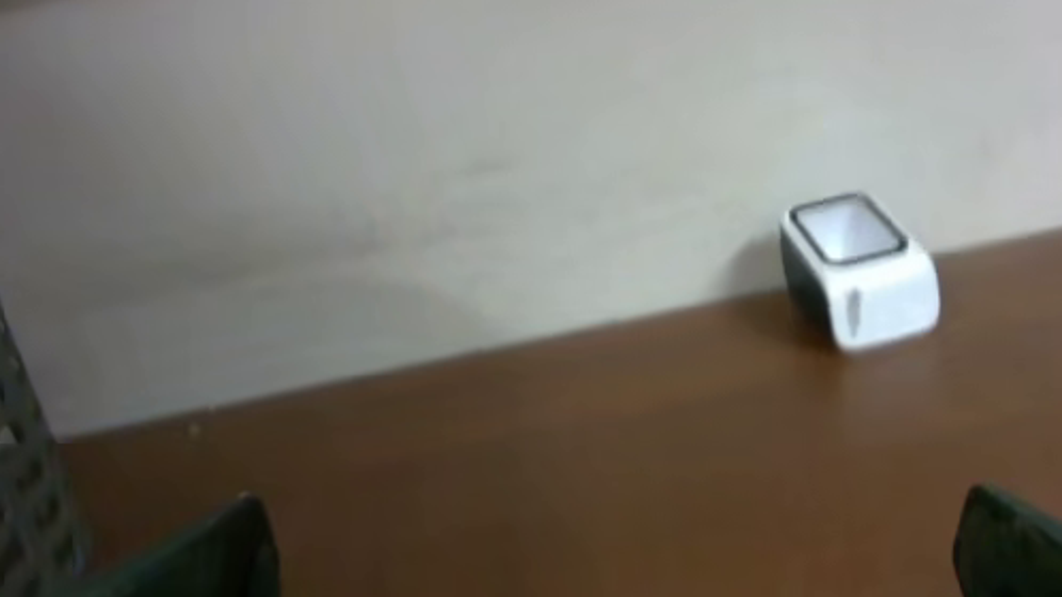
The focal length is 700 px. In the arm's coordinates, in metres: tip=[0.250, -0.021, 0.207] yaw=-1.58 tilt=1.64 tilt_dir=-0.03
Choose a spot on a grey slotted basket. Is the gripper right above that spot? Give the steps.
Grey slotted basket: pixel (9, 525)
Going straight down, the gripper lands: below the picture
Gap right in the picture ≈ -0.319 m
Gap up in the picture ≈ 0.188 m
Picture right, in the arm's axes = (cos(yaw), sin(yaw)) = (cos(-1.58), sin(-1.58)) = (-0.009, -1.000)
Picture up, in the arm's axes = (-sin(yaw), cos(yaw)) = (1.000, -0.009)
Move = gap right × picture right + gap up × picture up = -0.319 × (-0.009, -1.000) + 0.188 × (1.000, -0.009) = (0.191, 0.317) m
Goal = tip + move = (0.250, -0.021) + (0.191, 0.317) = (0.441, 0.296) m
Length of the move = √(0.191² + 0.317²) = 0.370 m
Lined up (within 0.02 m)? 0.370 ≥ 0.02, so no
